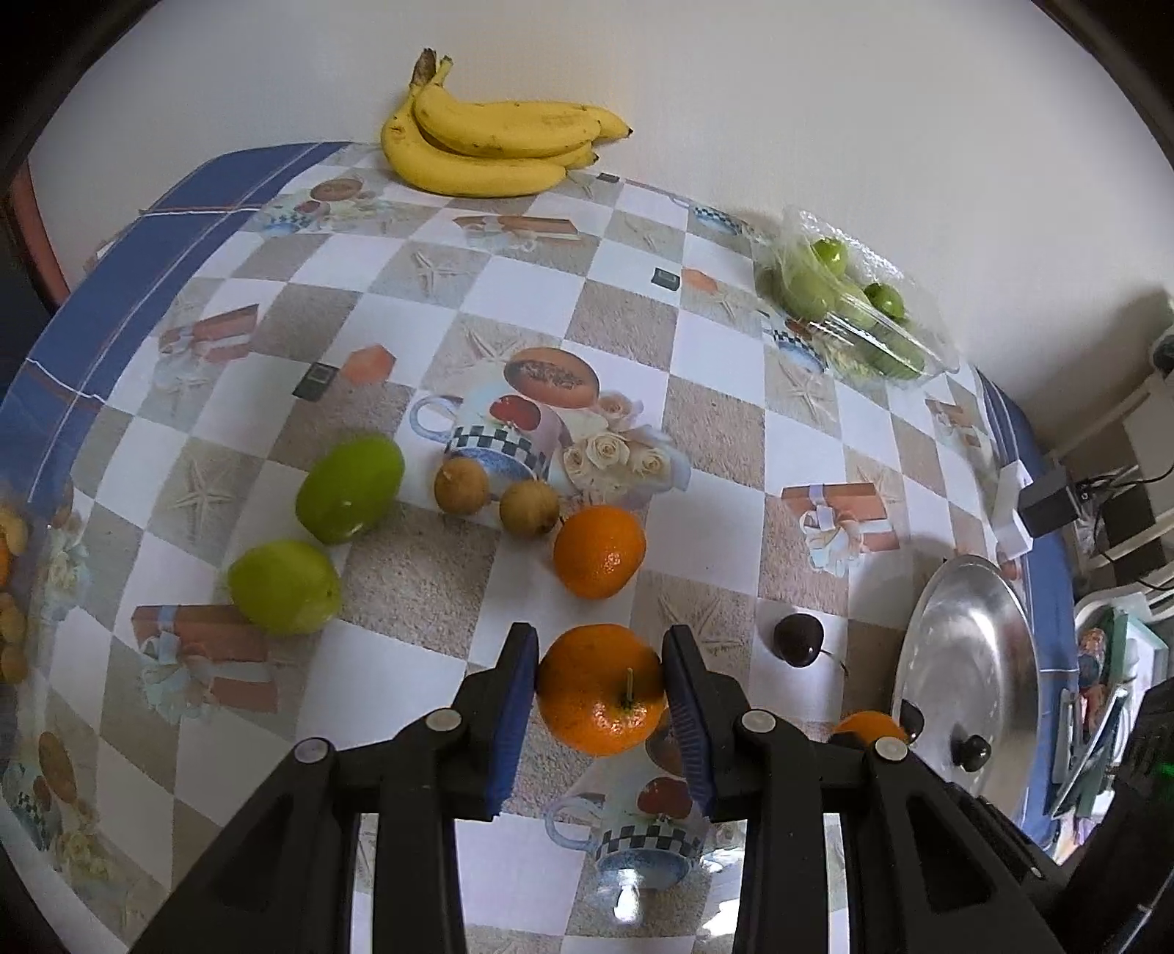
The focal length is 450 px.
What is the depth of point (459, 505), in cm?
18.8
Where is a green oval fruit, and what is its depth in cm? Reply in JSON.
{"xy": [348, 492], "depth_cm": 16.3}
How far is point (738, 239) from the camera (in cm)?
35.4
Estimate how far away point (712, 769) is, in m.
0.07
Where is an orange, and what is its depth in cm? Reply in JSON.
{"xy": [601, 544], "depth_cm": 17.6}
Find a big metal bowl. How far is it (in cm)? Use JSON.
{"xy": [968, 671], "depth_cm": 24.0}
